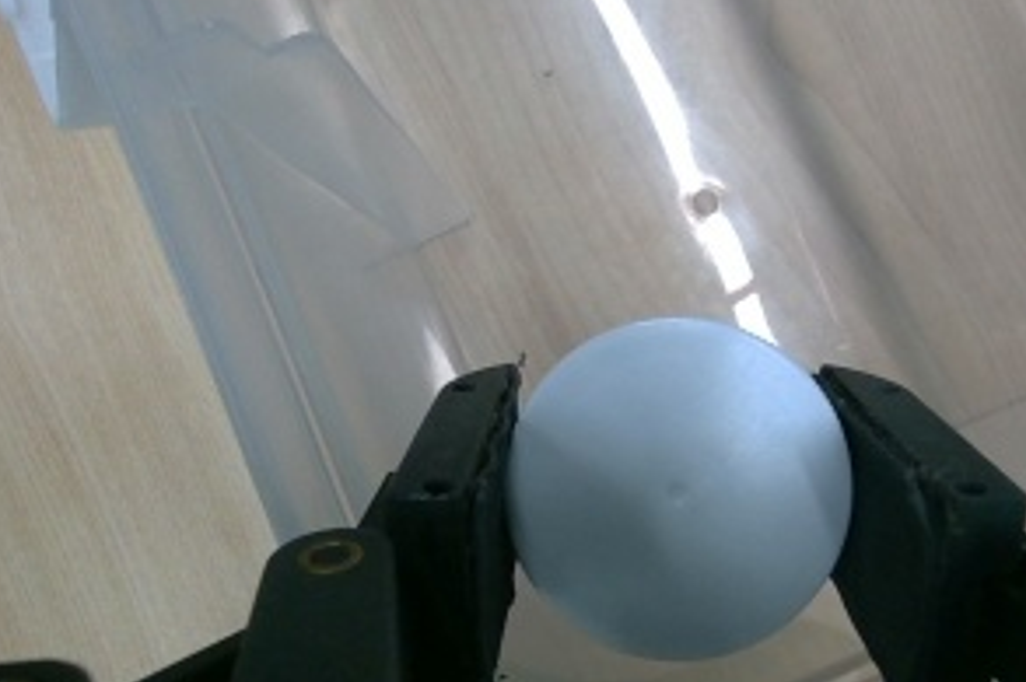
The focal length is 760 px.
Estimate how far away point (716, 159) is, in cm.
18.0
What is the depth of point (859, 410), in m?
0.09
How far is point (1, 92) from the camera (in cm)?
18.6
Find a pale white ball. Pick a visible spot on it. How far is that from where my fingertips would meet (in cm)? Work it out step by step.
Where the fingertips would meet: at (660, 435), depth ≈ 11.2 cm
Pale white ball: at (681, 456), depth ≈ 8.3 cm
Ahead = object depth − fingertip depth = 8.3 − 11.2 = -2.9 cm
Right of the fingertips ≈ 0.0 cm
Down from the fingertips ≈ 0.0 cm
Distance = √(ahead² + right² + down²) = √((-2.9)² + 0.0² + 0.0²) = 2.9 cm
